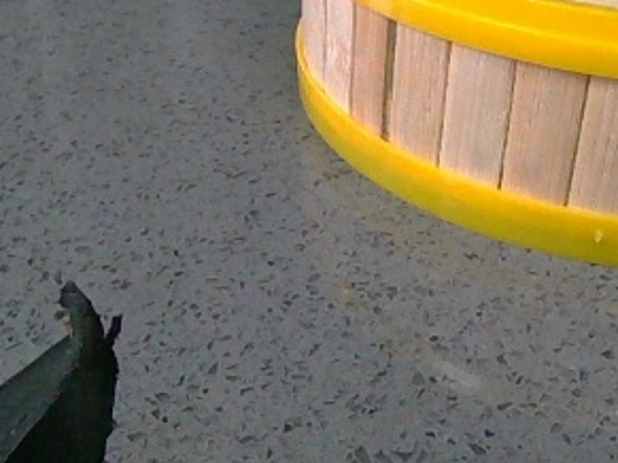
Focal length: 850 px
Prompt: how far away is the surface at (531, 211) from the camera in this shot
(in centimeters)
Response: 21.3 centimeters, roughly.

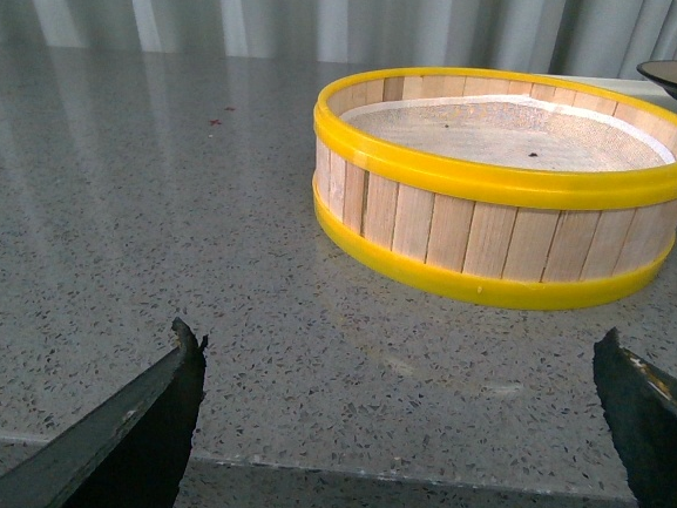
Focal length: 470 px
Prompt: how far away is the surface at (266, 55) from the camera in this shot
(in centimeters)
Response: 75.0 centimeters, roughly.

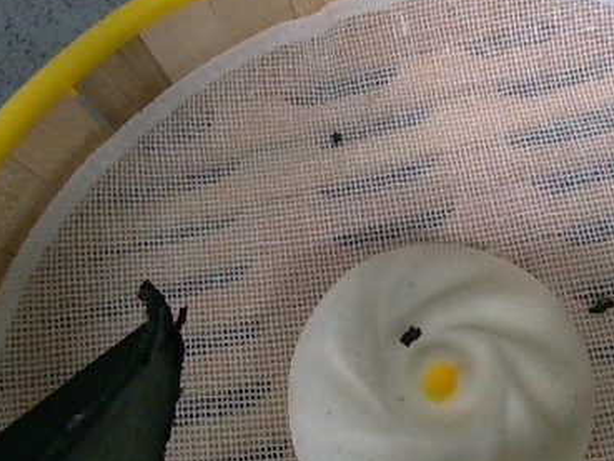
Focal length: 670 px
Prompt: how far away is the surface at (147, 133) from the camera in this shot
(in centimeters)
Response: 15.9 centimeters, roughly.

